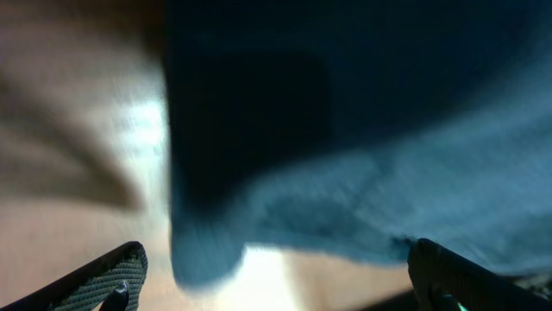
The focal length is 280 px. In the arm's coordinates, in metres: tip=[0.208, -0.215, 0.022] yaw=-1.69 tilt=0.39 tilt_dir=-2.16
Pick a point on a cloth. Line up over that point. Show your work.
Cloth: pixel (360, 109)
Spot straight below the gripper: (250, 191)
Offset right in the picture ≈ 0.048 m
Offset up in the picture ≈ 0.032 m
Picture right, in the arm's axes = (cos(yaw), sin(yaw)) = (cos(-1.69), sin(-1.69)) = (-0.119, -0.993)
Picture up, in the arm's axes = (-sin(yaw), cos(yaw)) = (0.993, -0.119)
Move = offset right · picture right + offset up · picture up = 0.048 · (-0.119, -0.993) + 0.032 · (0.993, -0.119) = (0.026, -0.051) m
Goal = tip + move = (0.208, -0.215) + (0.026, -0.051) = (0.234, -0.266) m
Length of the move = √(0.026² + (-0.051)²) = 0.057 m
Lined up to begin with (within 0.02 m)? 0.057 ≥ 0.02, so no
